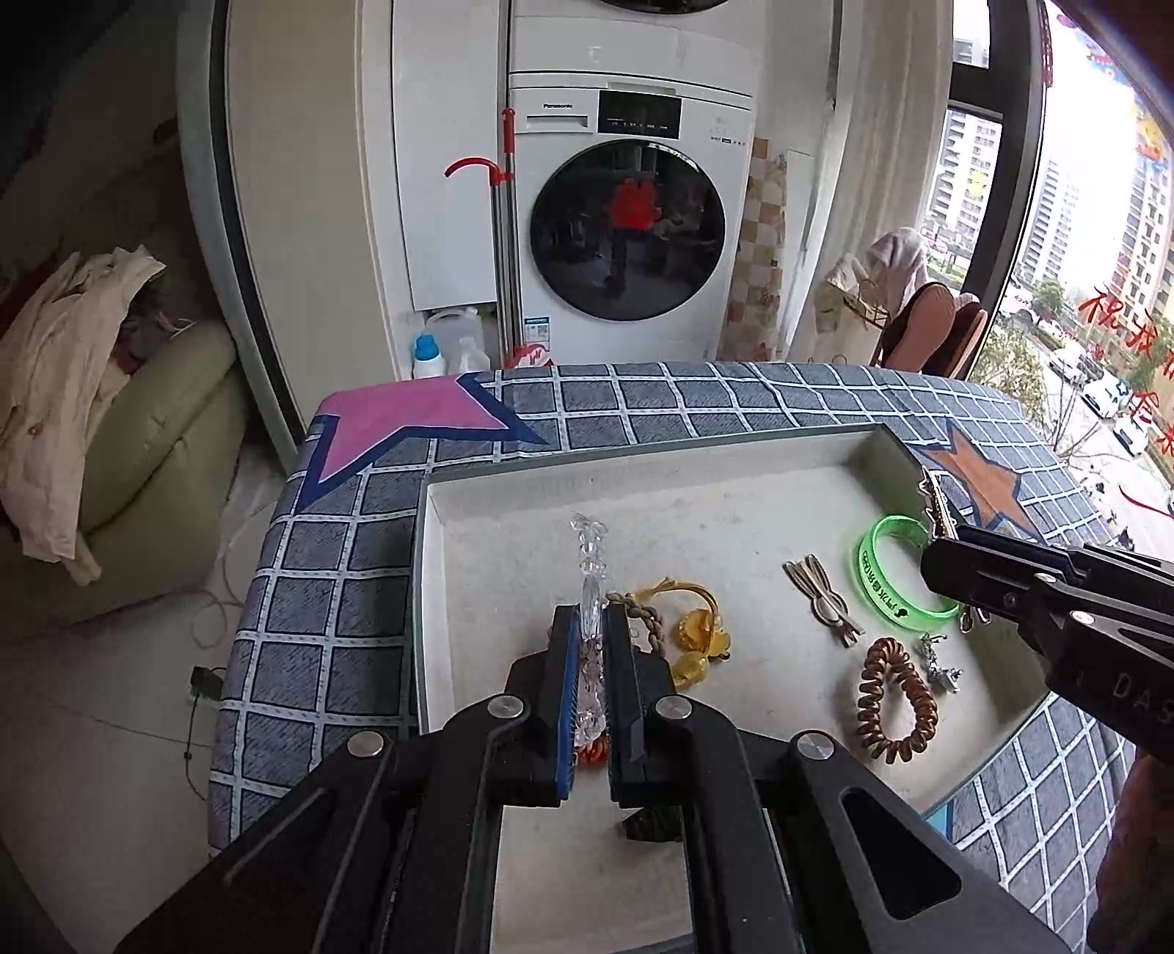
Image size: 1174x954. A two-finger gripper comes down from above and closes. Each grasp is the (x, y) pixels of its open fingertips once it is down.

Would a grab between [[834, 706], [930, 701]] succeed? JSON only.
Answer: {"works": true}

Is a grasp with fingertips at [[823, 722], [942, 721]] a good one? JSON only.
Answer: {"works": true}

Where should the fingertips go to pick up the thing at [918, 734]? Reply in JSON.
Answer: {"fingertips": [[830, 644], [938, 758]]}

